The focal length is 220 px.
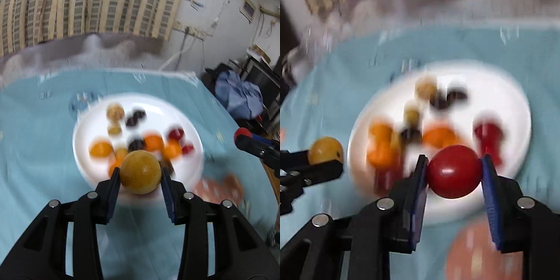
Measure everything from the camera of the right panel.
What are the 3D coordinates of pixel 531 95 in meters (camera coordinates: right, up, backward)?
(0.158, 0.062, -0.285)

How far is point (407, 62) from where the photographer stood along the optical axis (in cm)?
45.4

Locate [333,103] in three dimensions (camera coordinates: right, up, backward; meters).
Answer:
(-0.196, 0.076, -0.473)

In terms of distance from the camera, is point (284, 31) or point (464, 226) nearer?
point (464, 226)

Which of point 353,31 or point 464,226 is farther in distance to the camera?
point 353,31

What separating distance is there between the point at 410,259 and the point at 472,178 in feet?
0.54

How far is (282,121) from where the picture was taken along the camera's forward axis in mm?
515

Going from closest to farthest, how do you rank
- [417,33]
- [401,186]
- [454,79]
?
[401,186] < [454,79] < [417,33]

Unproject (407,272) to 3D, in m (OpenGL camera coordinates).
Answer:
(-0.020, -0.146, -0.215)

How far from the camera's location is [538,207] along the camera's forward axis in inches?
2.80

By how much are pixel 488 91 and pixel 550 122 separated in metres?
0.10

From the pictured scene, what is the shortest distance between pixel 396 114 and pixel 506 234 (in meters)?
0.31

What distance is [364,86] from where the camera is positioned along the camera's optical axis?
0.46 m

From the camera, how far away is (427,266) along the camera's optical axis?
0.21m

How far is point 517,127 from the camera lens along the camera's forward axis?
0.25 meters

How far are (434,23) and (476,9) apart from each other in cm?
23.1

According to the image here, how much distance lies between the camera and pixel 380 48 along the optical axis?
22.32 inches

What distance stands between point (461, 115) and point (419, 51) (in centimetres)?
23.5

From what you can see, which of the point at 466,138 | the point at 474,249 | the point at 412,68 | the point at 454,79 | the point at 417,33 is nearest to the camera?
the point at 474,249

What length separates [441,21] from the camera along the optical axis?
3.199 ft

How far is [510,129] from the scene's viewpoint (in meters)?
0.26

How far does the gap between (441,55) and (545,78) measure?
0.722 feet

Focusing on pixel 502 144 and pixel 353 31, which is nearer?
pixel 502 144
